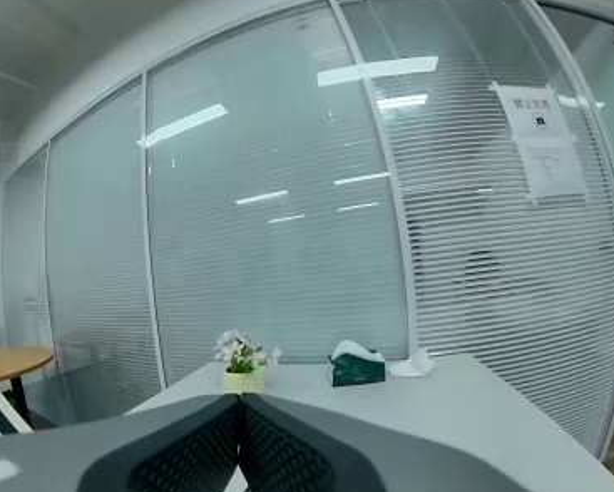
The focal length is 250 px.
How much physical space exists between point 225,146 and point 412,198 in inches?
29.31

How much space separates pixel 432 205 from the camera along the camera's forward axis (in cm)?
86.0

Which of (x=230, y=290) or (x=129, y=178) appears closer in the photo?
(x=230, y=290)

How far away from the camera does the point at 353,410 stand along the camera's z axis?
531 mm

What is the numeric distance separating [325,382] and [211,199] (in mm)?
802

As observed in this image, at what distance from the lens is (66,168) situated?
1.165 m

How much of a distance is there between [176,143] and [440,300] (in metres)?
1.245

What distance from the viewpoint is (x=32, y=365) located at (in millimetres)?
681

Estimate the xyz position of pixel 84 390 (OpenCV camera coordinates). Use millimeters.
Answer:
(-1383, 929, 1055)

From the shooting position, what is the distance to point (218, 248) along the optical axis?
96.7cm

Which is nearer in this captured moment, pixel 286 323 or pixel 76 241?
pixel 286 323

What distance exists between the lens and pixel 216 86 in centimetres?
102.4

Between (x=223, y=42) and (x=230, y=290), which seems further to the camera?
(x=223, y=42)

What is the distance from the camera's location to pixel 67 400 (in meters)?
1.085

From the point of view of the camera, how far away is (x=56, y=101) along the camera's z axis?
1.243 meters

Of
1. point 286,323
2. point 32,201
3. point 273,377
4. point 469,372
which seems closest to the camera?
point 469,372

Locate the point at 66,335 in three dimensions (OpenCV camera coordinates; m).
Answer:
(-1.522, 0.562, 1.092)

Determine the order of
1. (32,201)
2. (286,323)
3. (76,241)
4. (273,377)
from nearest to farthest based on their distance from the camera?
(273,377) < (286,323) < (76,241) < (32,201)

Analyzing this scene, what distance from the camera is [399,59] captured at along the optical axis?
91.0 centimetres

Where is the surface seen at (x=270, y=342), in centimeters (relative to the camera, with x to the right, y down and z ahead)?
(-13.0, 36.4, 91.0)

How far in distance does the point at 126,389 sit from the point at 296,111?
1591 mm

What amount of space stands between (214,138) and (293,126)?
0.340 m

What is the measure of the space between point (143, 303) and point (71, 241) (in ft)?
2.383
